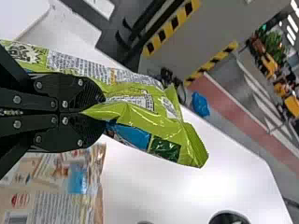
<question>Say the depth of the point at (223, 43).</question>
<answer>~2.12 m</answer>
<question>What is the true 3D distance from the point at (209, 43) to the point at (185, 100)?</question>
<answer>~0.67 m</answer>
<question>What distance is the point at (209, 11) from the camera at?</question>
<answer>~1.94 m</answer>
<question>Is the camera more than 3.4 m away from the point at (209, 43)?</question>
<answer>No</answer>
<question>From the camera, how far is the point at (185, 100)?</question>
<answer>~2.29 m</answer>
